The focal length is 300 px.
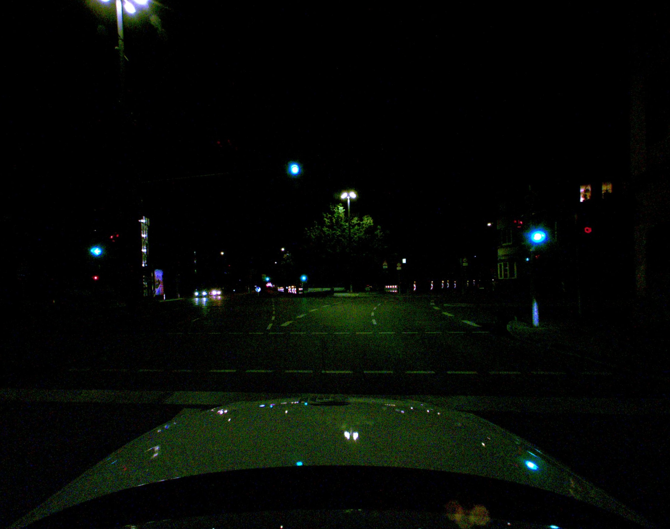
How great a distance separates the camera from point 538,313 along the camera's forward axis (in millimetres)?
13127

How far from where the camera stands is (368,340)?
8.10 m

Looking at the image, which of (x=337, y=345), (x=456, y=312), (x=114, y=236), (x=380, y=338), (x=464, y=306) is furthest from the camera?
(x=114, y=236)

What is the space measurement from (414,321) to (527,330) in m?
3.82

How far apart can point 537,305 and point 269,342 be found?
48.4 ft

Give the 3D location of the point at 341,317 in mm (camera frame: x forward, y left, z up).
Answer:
(13448, -260, -2355)

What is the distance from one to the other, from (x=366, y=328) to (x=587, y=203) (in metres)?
26.6

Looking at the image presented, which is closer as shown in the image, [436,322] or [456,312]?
[436,322]

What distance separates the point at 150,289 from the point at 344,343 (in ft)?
119

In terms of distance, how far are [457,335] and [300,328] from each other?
16.4 ft

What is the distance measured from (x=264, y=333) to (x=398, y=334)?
13.7 ft

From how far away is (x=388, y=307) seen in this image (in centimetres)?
1771

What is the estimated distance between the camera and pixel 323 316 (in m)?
14.2

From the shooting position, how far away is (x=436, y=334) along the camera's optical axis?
8.80 meters

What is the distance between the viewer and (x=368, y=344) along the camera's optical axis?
24.6 ft

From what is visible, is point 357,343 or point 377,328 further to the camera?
point 377,328

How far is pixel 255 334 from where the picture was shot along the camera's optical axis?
9281 mm

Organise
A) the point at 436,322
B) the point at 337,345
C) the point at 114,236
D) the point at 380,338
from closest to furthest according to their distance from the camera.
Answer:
1. the point at 337,345
2. the point at 380,338
3. the point at 436,322
4. the point at 114,236

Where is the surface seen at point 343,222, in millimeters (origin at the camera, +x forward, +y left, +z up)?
(41218, -1165, 5474)

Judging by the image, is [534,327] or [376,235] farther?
[376,235]

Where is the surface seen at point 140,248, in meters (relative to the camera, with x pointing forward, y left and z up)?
(65.27, 42.91, 3.48)

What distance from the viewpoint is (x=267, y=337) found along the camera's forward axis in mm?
8803

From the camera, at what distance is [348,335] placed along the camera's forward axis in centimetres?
897
